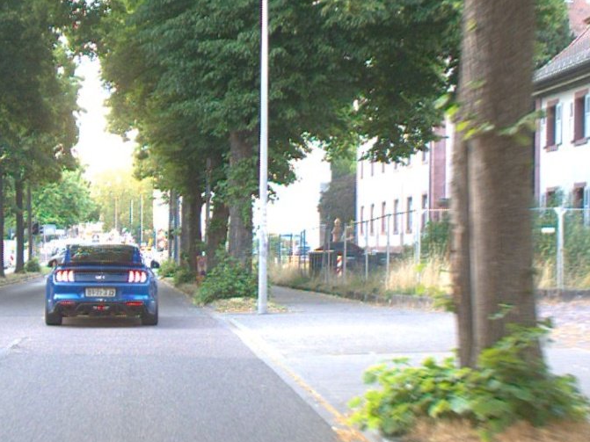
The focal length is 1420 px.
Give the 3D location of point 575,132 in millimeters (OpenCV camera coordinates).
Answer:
(9432, -2874, 49126)

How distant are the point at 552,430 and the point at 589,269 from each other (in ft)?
77.4

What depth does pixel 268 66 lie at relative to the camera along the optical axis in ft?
112

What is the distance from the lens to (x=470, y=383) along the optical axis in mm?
9782

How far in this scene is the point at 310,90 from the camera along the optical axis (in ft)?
109

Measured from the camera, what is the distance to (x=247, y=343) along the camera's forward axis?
65.2 ft

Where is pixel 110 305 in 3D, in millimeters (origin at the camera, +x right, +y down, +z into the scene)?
(-2979, 1302, 22778)

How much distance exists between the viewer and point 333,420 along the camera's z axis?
11.8m

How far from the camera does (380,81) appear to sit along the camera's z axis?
36457 millimetres

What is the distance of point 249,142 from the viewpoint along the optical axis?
35014 mm

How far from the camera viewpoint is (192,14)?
33386 mm

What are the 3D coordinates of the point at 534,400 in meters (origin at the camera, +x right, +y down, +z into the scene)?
(1.59, 1.15, 9.70)

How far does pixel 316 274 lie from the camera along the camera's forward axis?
2035 inches
